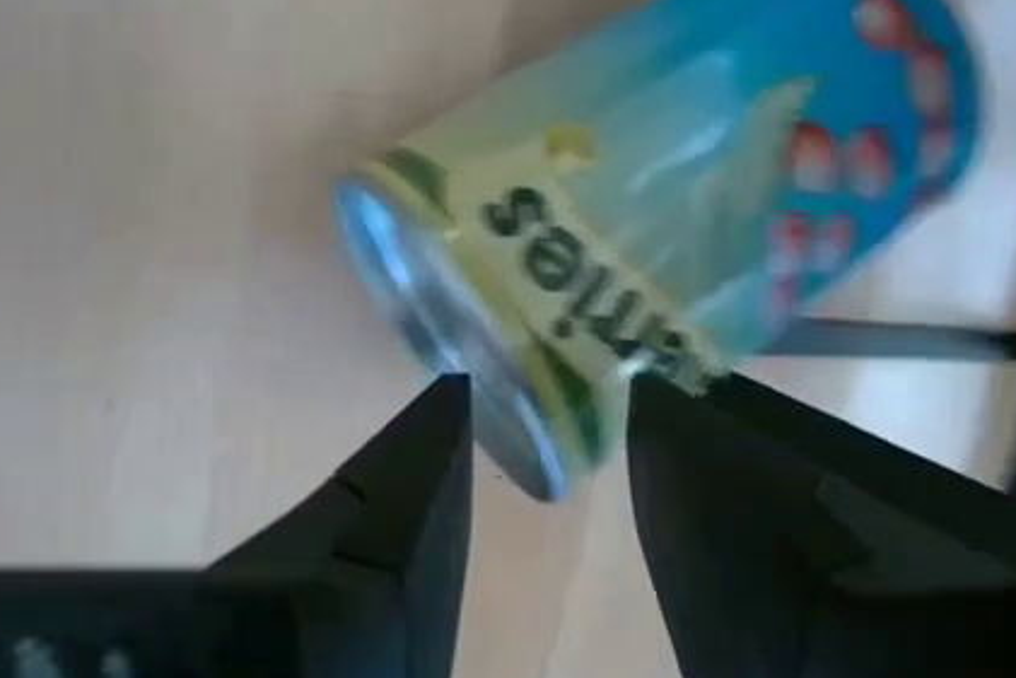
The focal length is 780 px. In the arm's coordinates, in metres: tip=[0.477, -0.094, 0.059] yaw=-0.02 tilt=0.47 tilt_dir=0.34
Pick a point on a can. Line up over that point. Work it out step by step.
Can: pixel (599, 230)
Spot straight below the gripper: (538, 418)
Error right in the picture ≈ 0.005 m
Error up in the picture ≈ 0.026 m
Picture right, in the arm's axes = (cos(yaw), sin(yaw)) = (cos(-0.02), sin(-0.02)) = (1.000, -0.020)
Picture up, in the arm's axes = (-sin(yaw), cos(yaw)) = (0.020, 1.000)
Move = error right * picture right + error up * picture up = 0.005 * (1.000, -0.020) + 0.026 * (0.020, 1.000) = (0.006, 0.026) m
Goal = tip + move = (0.477, -0.094) + (0.006, 0.026) = (0.483, -0.068) m
Distance to move = sqrt(0.006^2 + 0.026^2) = 0.027 m
Lined up before moving (within 0.02 m)? 0.027 >= 0.02, so no
